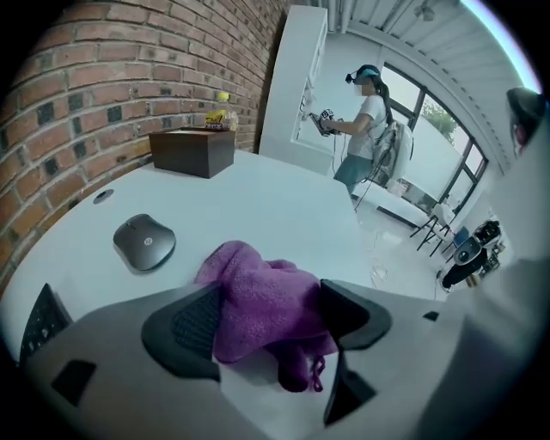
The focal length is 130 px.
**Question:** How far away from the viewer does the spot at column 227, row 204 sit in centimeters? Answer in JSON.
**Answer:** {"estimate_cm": 21.8}

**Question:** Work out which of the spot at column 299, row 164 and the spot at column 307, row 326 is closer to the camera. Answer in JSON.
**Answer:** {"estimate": "spot at column 307, row 326"}

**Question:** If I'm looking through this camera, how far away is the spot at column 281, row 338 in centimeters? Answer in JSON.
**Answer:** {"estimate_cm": 6.0}

